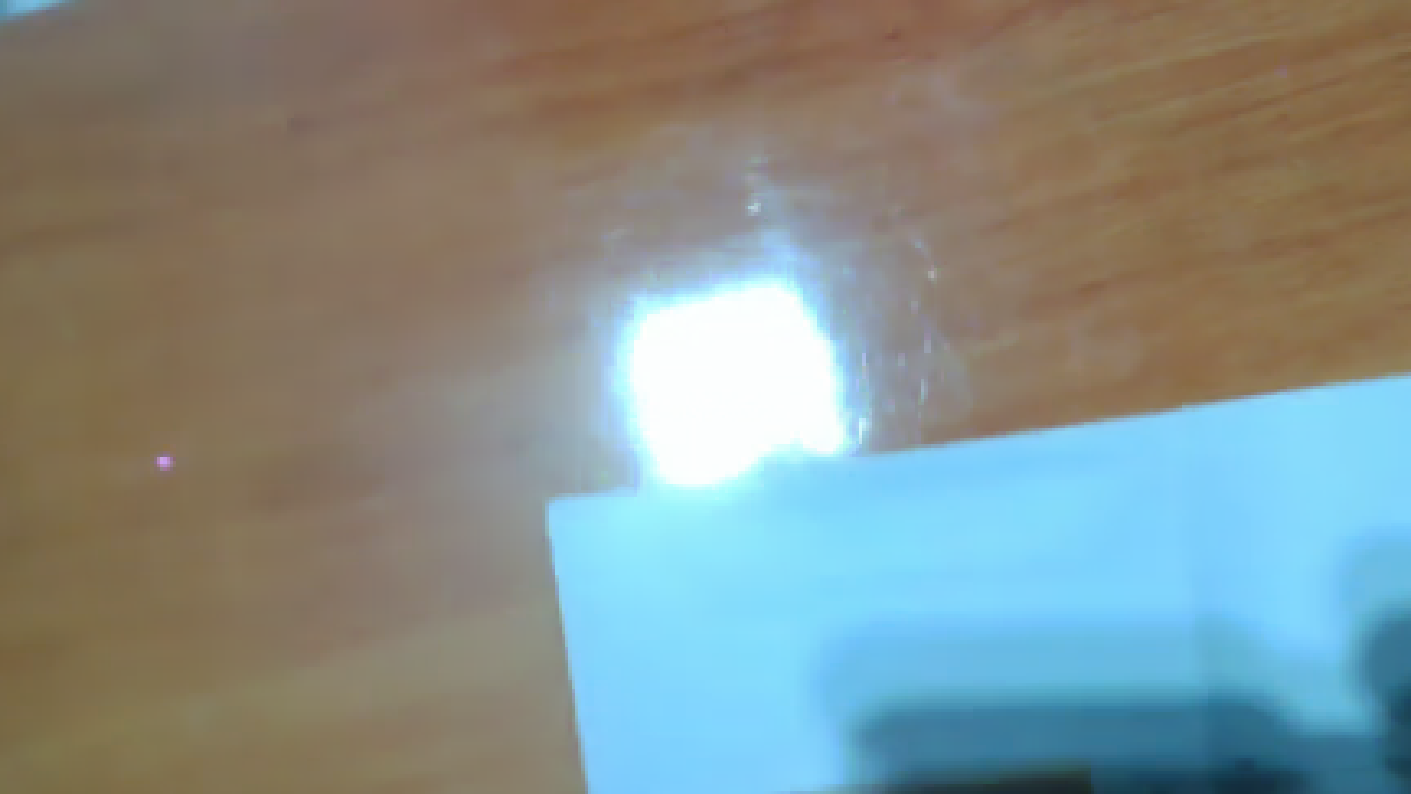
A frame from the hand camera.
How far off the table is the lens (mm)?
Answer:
347
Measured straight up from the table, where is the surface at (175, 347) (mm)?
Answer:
0
